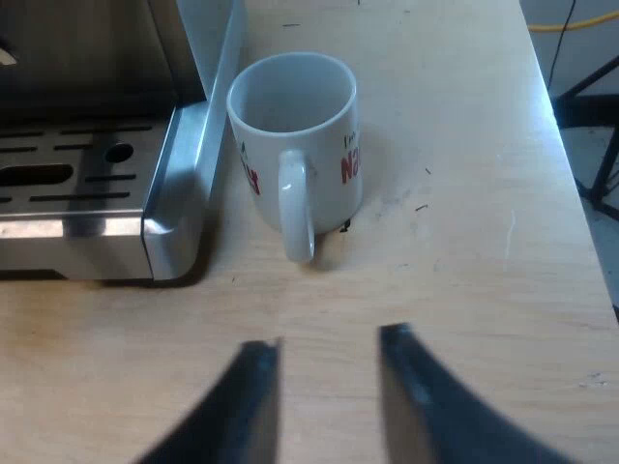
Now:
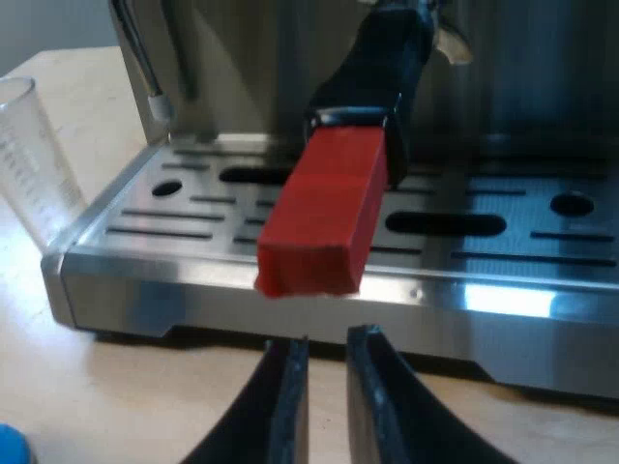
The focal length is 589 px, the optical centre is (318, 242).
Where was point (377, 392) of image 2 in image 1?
on the gripper
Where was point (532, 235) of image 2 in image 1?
[86, 179]
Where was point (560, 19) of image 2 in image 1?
[92, 16]
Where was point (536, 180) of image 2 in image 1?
[104, 134]
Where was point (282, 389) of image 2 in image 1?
on the gripper
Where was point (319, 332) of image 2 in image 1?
out of view
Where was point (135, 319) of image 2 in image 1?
out of view
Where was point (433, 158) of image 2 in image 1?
[39, 119]
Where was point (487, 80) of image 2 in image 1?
[62, 59]
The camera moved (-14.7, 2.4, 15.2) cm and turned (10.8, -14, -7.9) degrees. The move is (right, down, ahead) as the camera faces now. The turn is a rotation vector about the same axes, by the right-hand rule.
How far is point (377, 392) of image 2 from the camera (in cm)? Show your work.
Same point in image 1: it moves with the camera, so can't triangulate
Depth ≈ 8.8 cm
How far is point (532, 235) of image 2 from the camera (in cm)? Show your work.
Same point in image 1: (86, 179)
Lens distortion: small
Without the rotation = (86, 179) rotated by (-10.8, 14, 7.9) degrees = (244, 271)
Disparity in x = 244 - 532 = -288 px
Pixels from centre = 244 - 318 = -74 px
Depth = (focal length × move right - pixels from centre × move ahead) / disparity = (589 × (-14.7) - (-74) × 15.2) / (-288) = (-8658.3 - (-1124.8)) / (-288) = -7533.5 / (-288) = 26.2 cm
